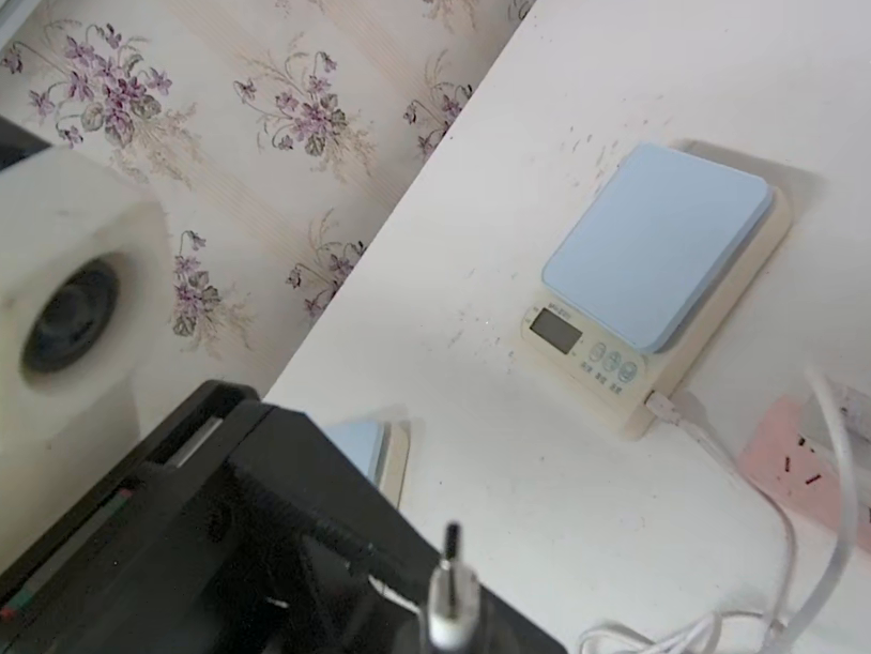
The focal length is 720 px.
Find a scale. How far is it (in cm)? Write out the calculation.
Pixel: (662, 254)
Opposite edges: (567, 388), (725, 165)
Apparent span = sqrt((725 - 567)^2 + (388 - 165)^2) = 273 px
Actual span: about 16.8 cm
Depth = focal length * actual span / apparent span = 720 * 16.8 / 273 = 44.3 cm
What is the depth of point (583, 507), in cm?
43.7
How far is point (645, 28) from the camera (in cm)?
66.5
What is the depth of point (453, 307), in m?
0.629
